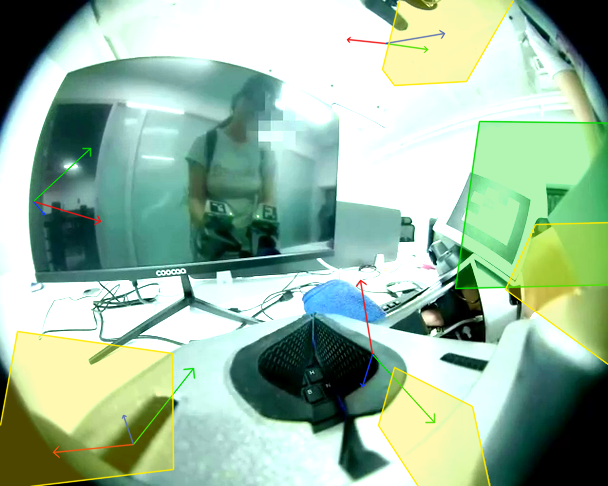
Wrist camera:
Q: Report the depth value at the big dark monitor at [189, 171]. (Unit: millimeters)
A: The big dark monitor at [189, 171] sits about 158 mm away.
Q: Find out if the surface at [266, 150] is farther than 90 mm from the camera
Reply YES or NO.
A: YES.
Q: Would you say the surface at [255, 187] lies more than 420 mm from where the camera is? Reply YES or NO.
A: NO.
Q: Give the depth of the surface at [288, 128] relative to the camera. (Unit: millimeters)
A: I'd say 227 mm.
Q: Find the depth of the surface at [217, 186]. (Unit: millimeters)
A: 185 mm.
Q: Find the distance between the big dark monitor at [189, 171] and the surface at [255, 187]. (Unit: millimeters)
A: Estimated: 104 mm.
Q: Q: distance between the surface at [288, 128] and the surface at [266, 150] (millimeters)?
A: Somewhere around 68 mm.
